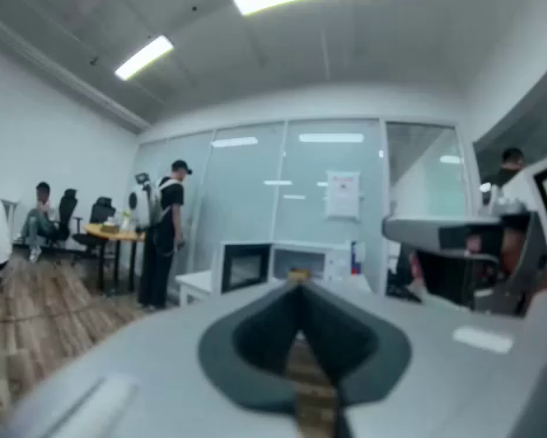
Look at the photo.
- Depth reading at the microwave at pixel (292, 261)?
- about 1.02 meters
